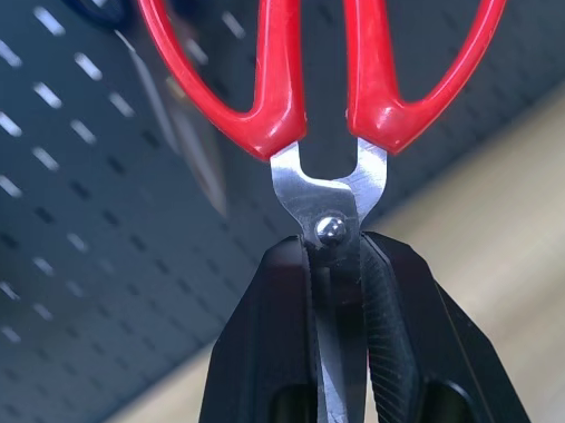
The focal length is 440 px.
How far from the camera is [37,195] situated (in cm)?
23.0

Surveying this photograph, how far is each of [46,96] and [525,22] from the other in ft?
0.955

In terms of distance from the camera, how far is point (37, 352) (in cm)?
29.2

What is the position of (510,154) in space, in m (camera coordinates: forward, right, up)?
(0.314, 0.167, 0.042)

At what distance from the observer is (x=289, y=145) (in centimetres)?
9.5

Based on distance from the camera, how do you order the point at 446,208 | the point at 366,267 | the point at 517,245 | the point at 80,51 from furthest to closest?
the point at 446,208, the point at 517,245, the point at 80,51, the point at 366,267

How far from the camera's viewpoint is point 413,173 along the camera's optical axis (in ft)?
1.031

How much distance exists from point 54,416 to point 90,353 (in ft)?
0.233

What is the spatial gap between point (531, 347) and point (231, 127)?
0.214 m

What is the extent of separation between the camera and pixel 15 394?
30.7 centimetres

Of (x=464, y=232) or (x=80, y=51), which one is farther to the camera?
(x=464, y=232)

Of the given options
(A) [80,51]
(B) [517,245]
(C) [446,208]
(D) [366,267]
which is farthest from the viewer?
(C) [446,208]

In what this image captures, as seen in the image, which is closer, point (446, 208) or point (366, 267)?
point (366, 267)

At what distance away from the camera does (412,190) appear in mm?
323

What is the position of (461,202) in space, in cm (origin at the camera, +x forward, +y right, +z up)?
(30.9, 12.8, 0.7)

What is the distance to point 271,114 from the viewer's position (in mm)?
94

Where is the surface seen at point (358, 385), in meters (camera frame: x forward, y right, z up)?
(0.095, 0.016, -0.038)

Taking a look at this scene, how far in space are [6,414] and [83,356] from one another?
73 mm

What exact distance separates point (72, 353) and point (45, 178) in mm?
139

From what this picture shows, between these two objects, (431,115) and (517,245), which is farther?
(517,245)

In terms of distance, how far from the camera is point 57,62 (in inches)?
7.81

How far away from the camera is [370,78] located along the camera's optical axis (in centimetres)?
9.2

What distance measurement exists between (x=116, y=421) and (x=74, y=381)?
0.052 meters
